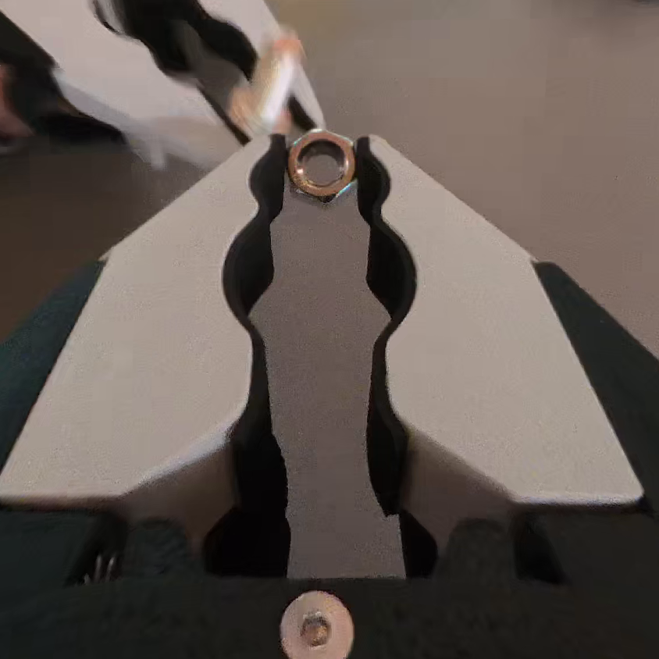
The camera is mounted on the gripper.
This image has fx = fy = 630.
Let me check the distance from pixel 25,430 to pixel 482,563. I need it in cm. 5.0 centimeters
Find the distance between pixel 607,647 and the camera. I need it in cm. 5.6 centimeters.
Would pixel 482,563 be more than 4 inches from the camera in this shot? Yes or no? no
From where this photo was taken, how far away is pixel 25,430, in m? It's roughly 0.075 meters from the lens.
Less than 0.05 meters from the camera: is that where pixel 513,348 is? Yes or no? no
